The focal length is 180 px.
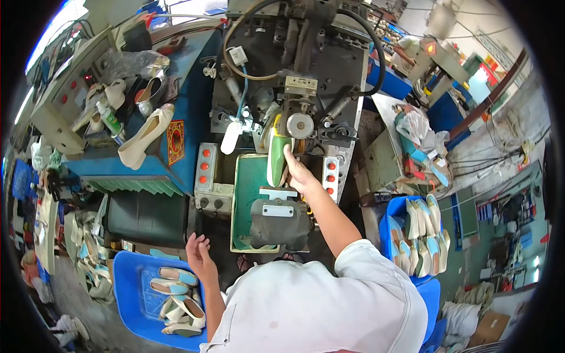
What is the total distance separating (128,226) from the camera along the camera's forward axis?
0.744 metres

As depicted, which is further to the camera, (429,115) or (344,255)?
(429,115)

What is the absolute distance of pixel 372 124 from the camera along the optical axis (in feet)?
4.155

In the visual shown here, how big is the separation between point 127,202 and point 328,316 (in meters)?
1.106

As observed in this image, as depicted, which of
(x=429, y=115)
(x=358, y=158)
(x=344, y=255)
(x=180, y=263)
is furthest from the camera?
(x=429, y=115)

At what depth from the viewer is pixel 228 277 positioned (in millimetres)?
1243

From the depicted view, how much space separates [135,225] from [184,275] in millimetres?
411

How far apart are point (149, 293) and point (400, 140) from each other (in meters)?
1.717

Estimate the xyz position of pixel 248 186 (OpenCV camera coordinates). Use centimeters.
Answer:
(-14.5, 3.0, 79.3)

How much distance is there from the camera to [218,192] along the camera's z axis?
0.797 metres

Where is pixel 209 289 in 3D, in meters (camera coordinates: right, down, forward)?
(-0.198, 0.307, 0.407)

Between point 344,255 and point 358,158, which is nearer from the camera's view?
point 344,255

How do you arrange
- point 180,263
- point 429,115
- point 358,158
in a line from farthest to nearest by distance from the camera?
point 429,115 > point 358,158 > point 180,263

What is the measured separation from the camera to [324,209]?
19.09 inches

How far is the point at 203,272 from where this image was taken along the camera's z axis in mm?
419

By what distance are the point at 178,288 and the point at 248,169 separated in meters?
0.682

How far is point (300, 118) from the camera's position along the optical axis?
0.308 meters

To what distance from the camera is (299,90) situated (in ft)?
0.927

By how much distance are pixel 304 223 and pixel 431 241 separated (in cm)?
83.4

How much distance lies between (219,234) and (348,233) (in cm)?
100.3

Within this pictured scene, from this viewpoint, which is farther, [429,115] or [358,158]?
[429,115]

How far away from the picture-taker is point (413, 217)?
2.575ft

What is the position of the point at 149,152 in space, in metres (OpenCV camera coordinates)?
(-0.395, -0.082, 0.435)
